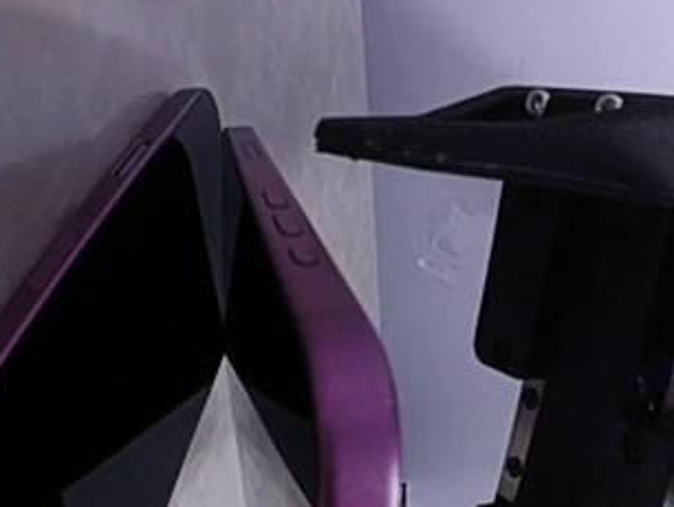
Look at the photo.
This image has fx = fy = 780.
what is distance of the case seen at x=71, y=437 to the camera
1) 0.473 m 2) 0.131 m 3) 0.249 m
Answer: 2
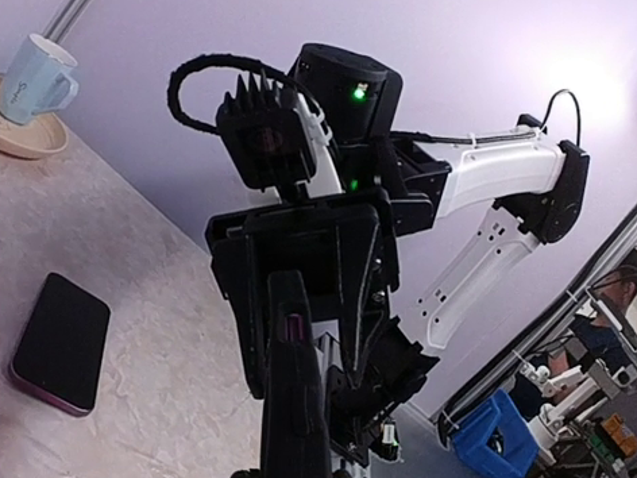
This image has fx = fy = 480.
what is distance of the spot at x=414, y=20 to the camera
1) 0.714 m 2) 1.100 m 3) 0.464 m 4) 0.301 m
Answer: 1
